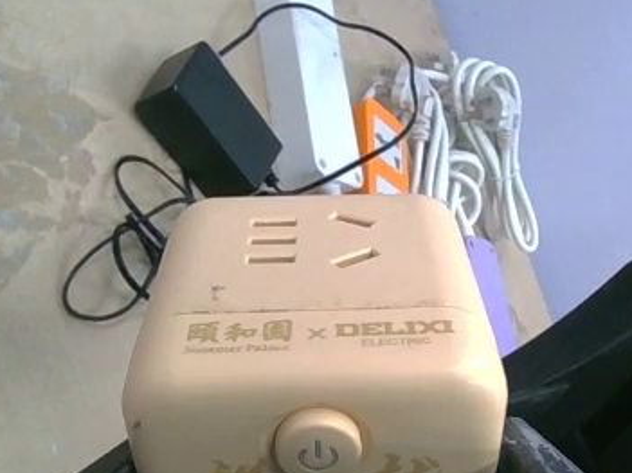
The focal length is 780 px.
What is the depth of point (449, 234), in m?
0.132
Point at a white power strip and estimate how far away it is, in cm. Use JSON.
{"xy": [301, 36], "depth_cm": 49.1}
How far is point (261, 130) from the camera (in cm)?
42.4
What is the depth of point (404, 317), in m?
0.115
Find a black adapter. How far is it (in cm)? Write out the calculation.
Location: (195, 108)
Opposite edges: (171, 155), (247, 98)
Size in the image = sqrt((247 - 171)**2 + (155 - 98)**2) = 95 px
True size ~ 5.1 cm
Distance from the camera = focal length * true size / size in the image = 780 * 5.1 / 95 = 41.9 cm
